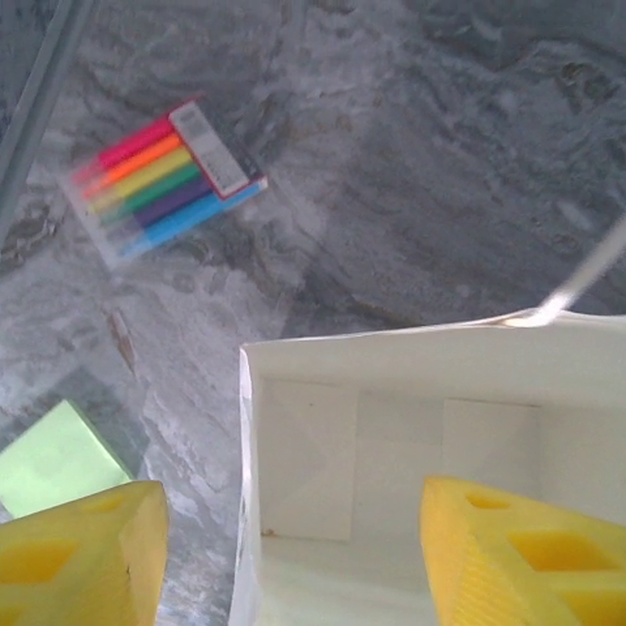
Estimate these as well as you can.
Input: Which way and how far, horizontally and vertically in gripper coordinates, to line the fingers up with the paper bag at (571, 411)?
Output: Right by 0.190 m; down by 0.135 m
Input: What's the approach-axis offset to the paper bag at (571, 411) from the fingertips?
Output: 0.214 m
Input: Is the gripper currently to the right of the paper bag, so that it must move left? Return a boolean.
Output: False
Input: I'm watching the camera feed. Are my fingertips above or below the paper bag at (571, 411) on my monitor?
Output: Below
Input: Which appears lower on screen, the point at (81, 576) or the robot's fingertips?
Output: The point at (81, 576)
